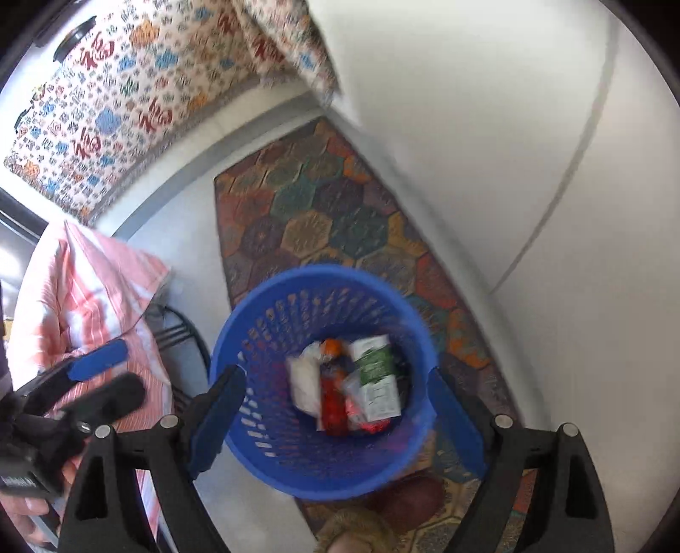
Checking: how far is pixel 255,422 from my camera right now in millimetres?
Looking through the camera, pixel 255,422 is about 322 millimetres away.
Give me the range from the camera to pixel 332,325. Measure in millimetres.
Along the camera's viewing axis, pixel 332,325 is 421 millimetres out.
Tell me: pixel 451,398 or pixel 284,243, which is nearer the camera?
Checking pixel 451,398 against pixel 284,243, the one with less depth is pixel 451,398.
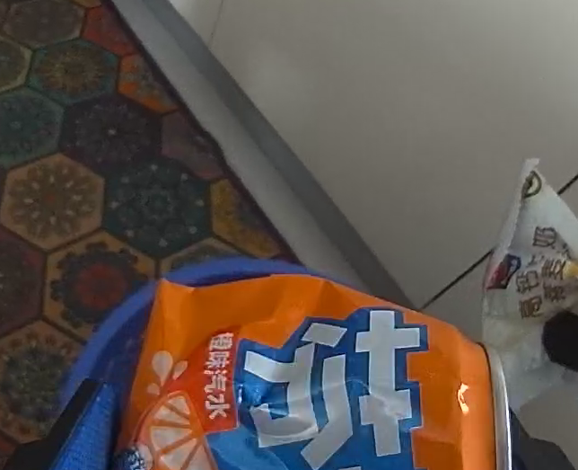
Checking: how far is pixel 35,469 from my camera right now in millimetres?
Looking through the camera, pixel 35,469 is about 80 millimetres away.
Give me the range from the camera to pixel 120,442. Measure in millimetres.
Along the camera's viewing axis, pixel 120,442 is 101 millimetres out.
Tell me: pixel 531,210 or pixel 207,139, which is nearer the camera?
Checking pixel 531,210 against pixel 207,139, the one with less depth is pixel 531,210.
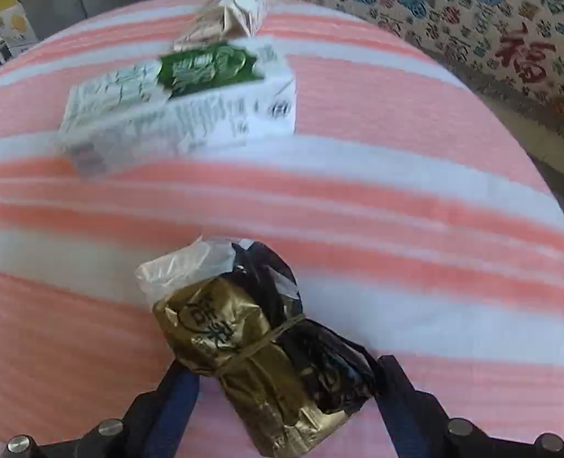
Checking: how far is pixel 455,114 from my camera right now in millimetres?
Looking through the camera, pixel 455,114 is about 194 millimetres away.
Give me the range from the camera to pixel 163,79. Measure in millimetres.
Along the camera's viewing axis, pixel 163,79 is 160 millimetres out.
Tell me: pixel 160,80 or pixel 298,91, which is nearer the camera?
Checking pixel 160,80 against pixel 298,91, the one with less depth is pixel 160,80.
